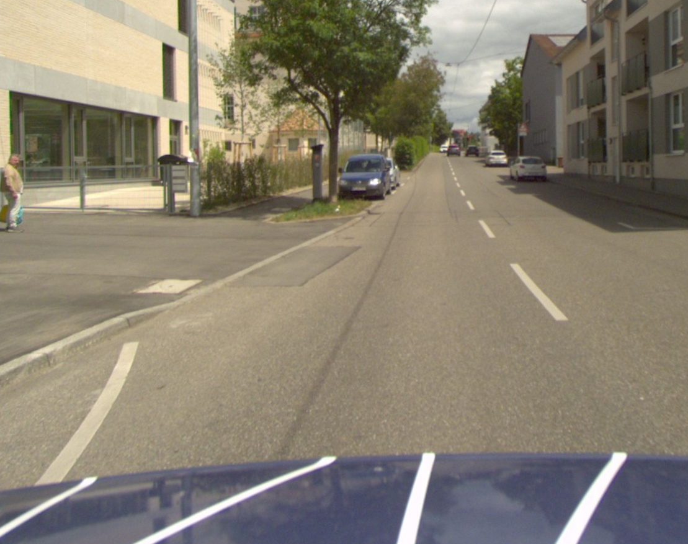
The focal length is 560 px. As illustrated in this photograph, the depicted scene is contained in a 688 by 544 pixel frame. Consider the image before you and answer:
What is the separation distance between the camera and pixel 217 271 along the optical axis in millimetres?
9239

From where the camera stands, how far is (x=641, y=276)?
24.5ft

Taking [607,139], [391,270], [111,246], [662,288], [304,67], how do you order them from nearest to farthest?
[662,288], [391,270], [111,246], [304,67], [607,139]

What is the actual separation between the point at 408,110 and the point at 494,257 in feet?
125

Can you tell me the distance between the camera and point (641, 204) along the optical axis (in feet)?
55.1

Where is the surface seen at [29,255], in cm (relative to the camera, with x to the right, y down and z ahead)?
(-547, -41, 1119)

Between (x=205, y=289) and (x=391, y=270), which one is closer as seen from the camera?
(x=205, y=289)

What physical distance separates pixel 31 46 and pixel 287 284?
15609mm

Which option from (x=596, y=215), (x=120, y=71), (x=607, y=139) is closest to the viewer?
(x=596, y=215)

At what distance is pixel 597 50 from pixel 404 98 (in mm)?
20852

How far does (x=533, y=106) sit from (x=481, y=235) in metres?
49.8

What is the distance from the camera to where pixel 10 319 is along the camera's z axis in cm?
684

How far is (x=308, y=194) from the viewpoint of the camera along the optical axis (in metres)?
23.6

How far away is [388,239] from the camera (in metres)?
12.0

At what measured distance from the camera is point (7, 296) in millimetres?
7990

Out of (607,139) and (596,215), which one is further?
(607,139)

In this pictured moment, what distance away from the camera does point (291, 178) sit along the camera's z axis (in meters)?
23.9

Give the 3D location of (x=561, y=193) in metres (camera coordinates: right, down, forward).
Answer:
(9.26, -3.21, 22.61)

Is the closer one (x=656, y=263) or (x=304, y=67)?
(x=656, y=263)

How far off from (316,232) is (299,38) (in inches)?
185

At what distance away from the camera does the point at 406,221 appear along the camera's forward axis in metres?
14.9

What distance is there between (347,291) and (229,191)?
10987mm

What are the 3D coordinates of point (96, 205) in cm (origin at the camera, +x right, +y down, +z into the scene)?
(-784, -230, 1975)
